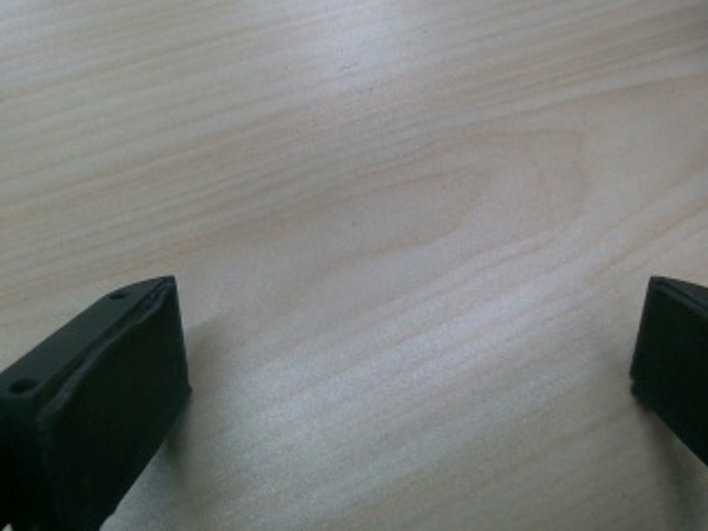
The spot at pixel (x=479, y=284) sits 11 centimetres from the camera.
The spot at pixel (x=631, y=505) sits 9 centimetres from the camera.
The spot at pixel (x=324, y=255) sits 11 centimetres from the camera.
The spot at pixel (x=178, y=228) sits 12 centimetres from the camera.
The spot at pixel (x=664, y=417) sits 8 centimetres from the camera.
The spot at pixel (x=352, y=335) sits 10 centimetres from the camera.
